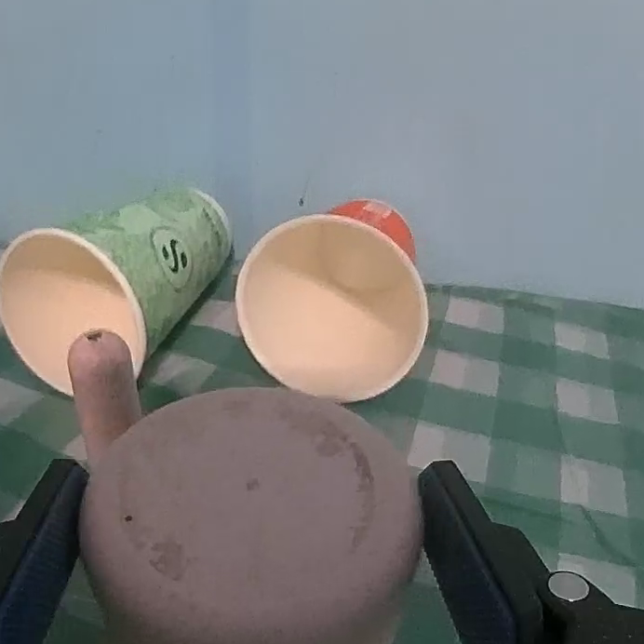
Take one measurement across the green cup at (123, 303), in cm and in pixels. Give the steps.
Actual span ≈ 7.3 cm
Edges: (97, 215), (143, 367)
Apparent span = sqrt((143 - 97)^2 + (367 - 215)^2) = 159 px
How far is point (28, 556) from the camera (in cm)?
8.0
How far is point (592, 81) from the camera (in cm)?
25.6
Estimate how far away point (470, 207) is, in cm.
32.1
